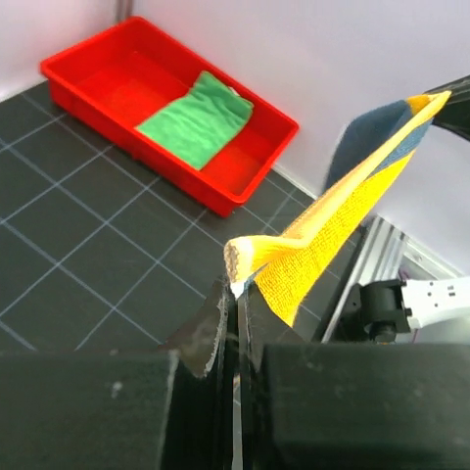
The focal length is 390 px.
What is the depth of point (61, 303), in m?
0.549
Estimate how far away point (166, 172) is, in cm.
70.9
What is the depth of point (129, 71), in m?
0.849
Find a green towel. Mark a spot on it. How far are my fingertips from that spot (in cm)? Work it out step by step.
Where the fingertips would meet: pixel (236, 284), depth: about 14.9 cm
Green towel: pixel (201, 121), depth: about 81.4 cm
Forward = object depth - fingertip depth = 81.4 - 14.9 = 66.5 cm
Right of the fingertips: about -8.9 cm
Down from the fingertips: about -26.2 cm
Straight-line distance = sqrt(forward^2 + right^2 + down^2) = sqrt(66.5^2 + (-8.9)^2 + (-26.2)^2) = 72.0 cm
